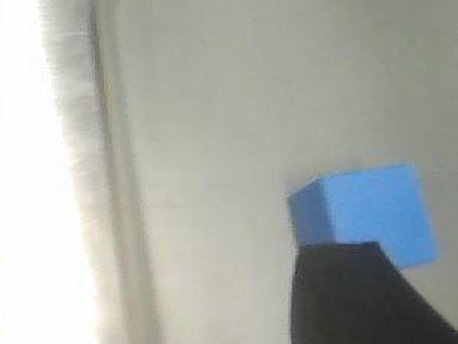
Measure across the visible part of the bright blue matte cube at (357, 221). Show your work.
True span ≈ 4.6 cm
Opposite edges: (295, 231), (425, 212)
Span in pixels = sqrt((425 - 295)^2 + (231 - 212)^2) = 131 px
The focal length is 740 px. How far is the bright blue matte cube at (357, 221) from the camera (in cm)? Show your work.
Depth = focal length * true span / span in pixels = 740 * 4.6 / 131 = 26.0 cm
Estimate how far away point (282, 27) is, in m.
0.31
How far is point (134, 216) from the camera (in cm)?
27.5
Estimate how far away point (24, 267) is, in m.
0.27
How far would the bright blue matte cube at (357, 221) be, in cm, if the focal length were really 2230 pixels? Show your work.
Depth = focal length * true span / span in pixels = 2230 * 4.6 / 131 = 78.3 cm
